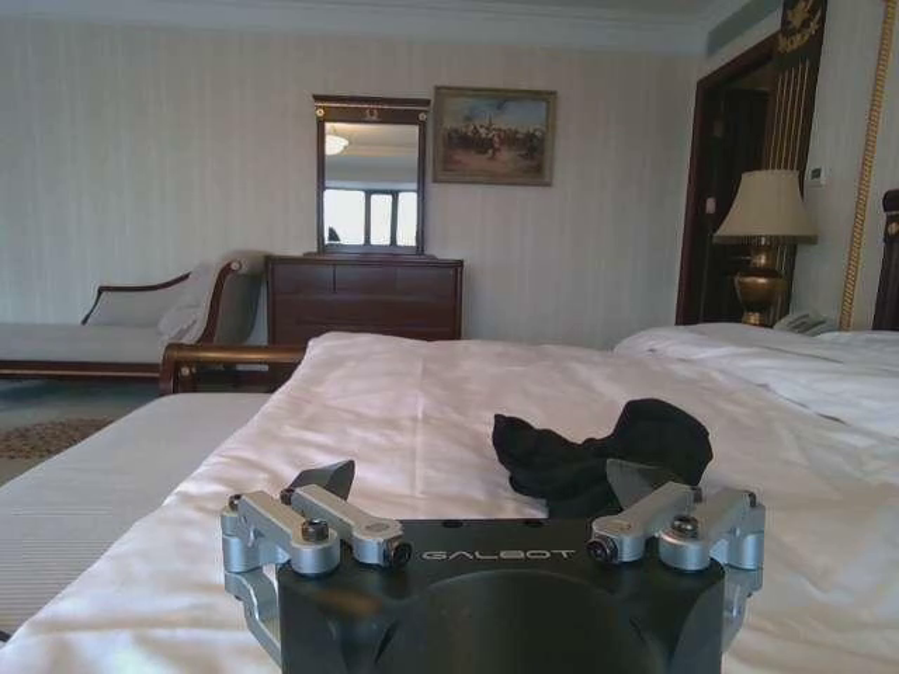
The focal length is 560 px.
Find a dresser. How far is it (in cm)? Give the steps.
Location: (401, 295)
Edges: (268, 301), (461, 294)
Apparent span = √((461 − 268)² + (301 − 294)²) = 193 px
Physical span ≈ 113.2 cm
Depth = focal length × physical span / apparent span = 560 × 113.2 / 193 = 328.5 cm
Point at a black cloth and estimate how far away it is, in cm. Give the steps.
Location: (554, 469)
Edges: (509, 469), (710, 448)
Apparent span = √((710 − 509)² + (469 − 448)²) = 202 px
Physical span ≈ 24.1 cm
Depth = focal length × physical span / apparent span = 560 × 24.1 / 202 = 66.8 cm
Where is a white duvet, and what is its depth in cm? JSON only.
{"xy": [398, 406], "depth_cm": 98.2}
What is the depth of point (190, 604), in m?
0.432
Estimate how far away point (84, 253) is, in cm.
358.4
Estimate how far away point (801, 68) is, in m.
2.633
